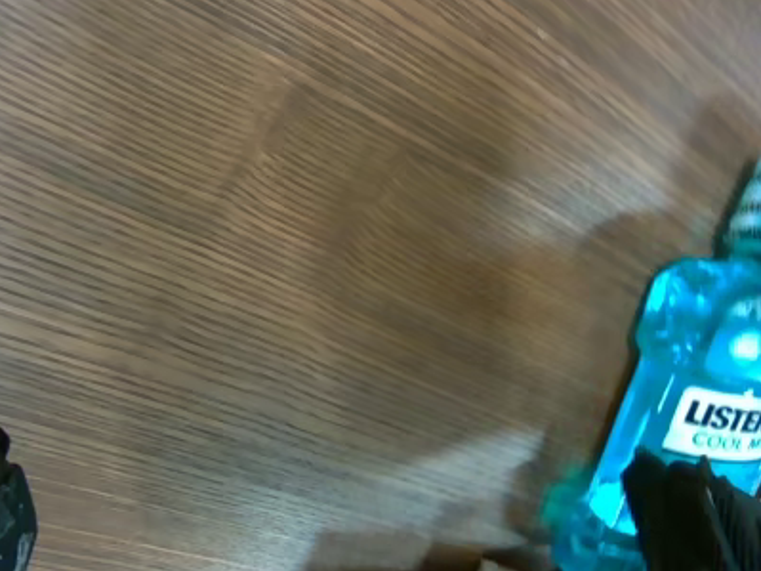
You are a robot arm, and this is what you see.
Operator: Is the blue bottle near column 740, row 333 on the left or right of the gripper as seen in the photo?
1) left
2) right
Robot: 2
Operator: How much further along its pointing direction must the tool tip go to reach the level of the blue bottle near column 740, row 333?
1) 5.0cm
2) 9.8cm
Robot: 2
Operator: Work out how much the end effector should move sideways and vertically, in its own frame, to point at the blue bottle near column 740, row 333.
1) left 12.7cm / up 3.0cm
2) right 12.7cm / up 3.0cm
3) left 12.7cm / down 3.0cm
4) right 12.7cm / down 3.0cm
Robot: 4
